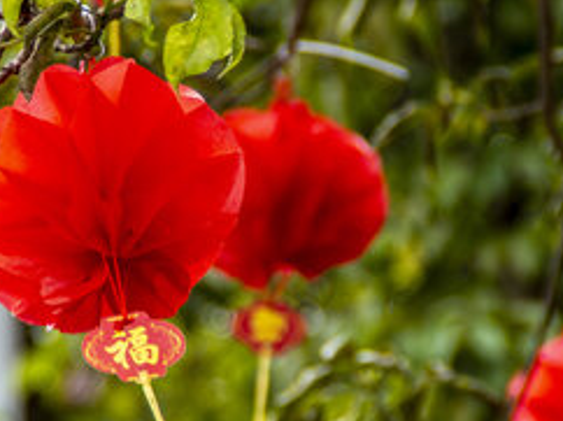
Prompt: So how long's the round red tag located at x=133, y=347? (Unit: feet)
Response: 0.2 feet

Prompt: Report the point-to-point distance between the yellow hanging string located at x=261, y=417 and the yellow cord located at x=159, y=419. (Unit: feet)
Response: 1.6 feet

Prompt: what depth is the round red tag located at x=133, y=347 at
(Unit: feet)
Response: 4.5 feet

Prompt: what is distance of the large red lantern located at x=103, y=217 to the camera
(Unit: feet)
Response: 4.5 feet

